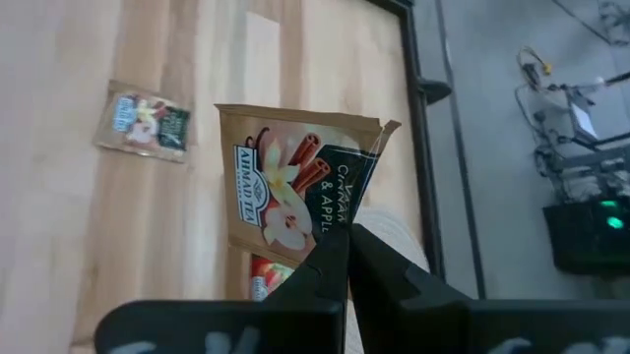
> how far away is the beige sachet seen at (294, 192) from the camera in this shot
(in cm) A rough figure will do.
Around 12 centimeters.
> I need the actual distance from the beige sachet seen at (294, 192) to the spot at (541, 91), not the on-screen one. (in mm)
Around 3750 millimeters.
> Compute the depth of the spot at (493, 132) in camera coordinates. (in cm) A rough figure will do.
Around 245 centimeters.
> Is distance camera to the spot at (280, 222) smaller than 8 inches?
Yes.
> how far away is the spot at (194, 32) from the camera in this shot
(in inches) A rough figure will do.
Around 14 inches.
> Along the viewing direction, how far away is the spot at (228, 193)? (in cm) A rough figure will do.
Around 14 centimeters.
